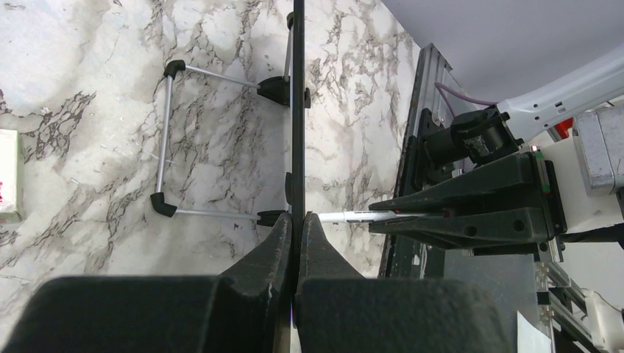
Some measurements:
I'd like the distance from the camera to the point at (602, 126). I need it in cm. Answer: 17.7 centimetres
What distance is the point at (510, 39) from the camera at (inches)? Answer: 27.3 inches
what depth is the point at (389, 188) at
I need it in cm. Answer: 50.0 centimetres
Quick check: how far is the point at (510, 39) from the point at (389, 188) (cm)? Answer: 48.9 centimetres
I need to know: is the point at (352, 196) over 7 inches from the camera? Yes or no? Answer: yes
